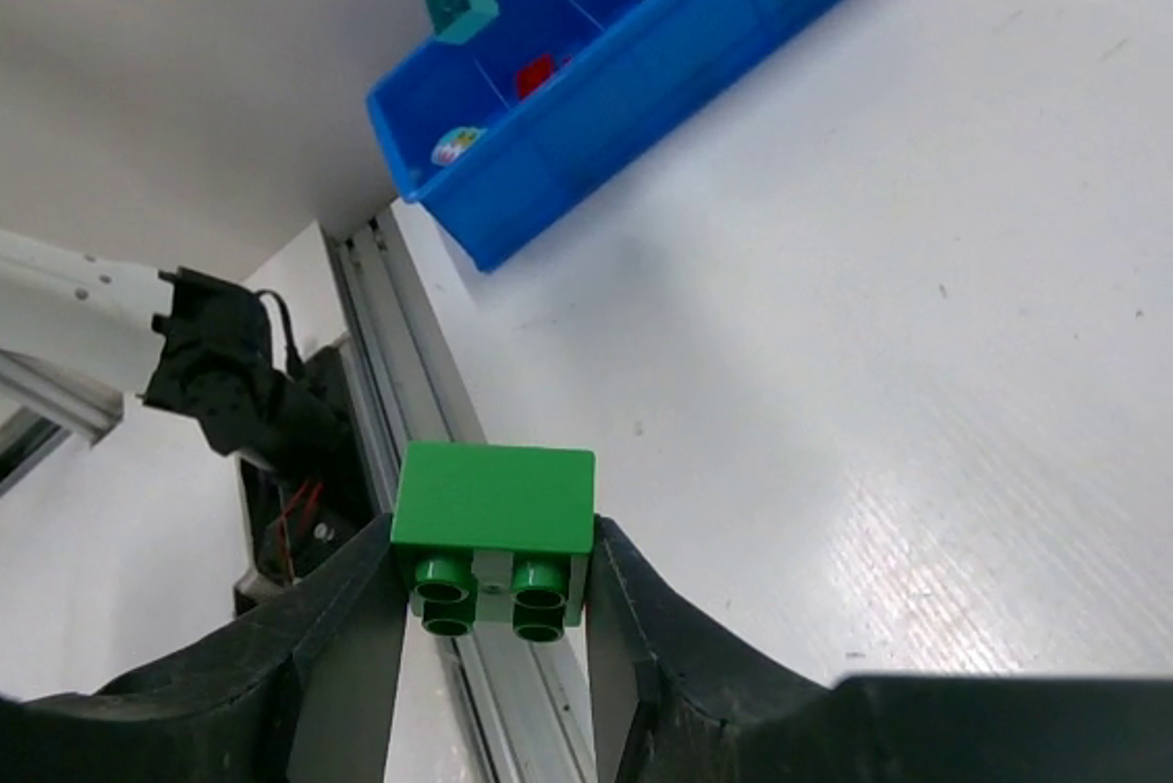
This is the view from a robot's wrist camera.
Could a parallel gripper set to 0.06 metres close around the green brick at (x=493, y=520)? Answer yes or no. yes
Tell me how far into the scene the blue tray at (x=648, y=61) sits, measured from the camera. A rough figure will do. Estimated at 52 centimetres.
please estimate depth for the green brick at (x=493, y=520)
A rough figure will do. I'd say 13 centimetres.
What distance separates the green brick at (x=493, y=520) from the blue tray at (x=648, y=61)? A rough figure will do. Close to 47 centimetres.
